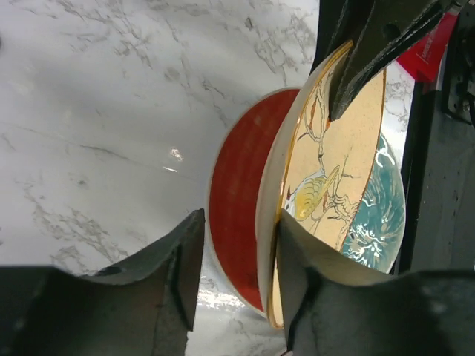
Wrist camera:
Say right or left: which way should the teal plate seen at (373, 240) move to be centred horizontally in this photo?
left
Tell me: right or left, which direction moves the gripper toward the bird seen at (302, 202)?
right
Looking at the bird seen at (302, 202), would the teal plate seen at (373, 240) have to come closer to the camera or go farther from it to end up there?
closer
